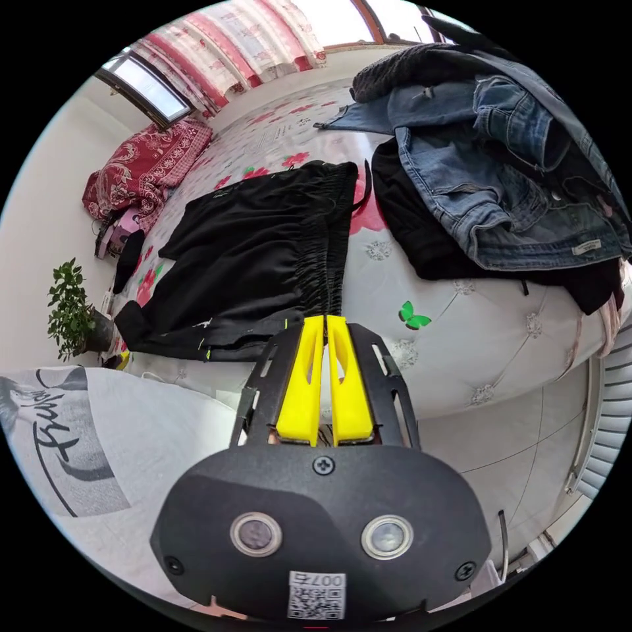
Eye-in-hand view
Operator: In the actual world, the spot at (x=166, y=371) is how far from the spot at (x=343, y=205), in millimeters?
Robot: 531 millimeters.
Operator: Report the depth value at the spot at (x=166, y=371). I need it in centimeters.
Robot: 35.6 centimeters.
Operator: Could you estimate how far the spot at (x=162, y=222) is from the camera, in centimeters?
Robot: 72.4 centimeters.
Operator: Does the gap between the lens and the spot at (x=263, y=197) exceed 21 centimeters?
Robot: Yep.
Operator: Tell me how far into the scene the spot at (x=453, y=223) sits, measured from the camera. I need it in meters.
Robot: 0.183 meters.
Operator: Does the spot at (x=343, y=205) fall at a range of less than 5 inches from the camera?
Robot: Nope.
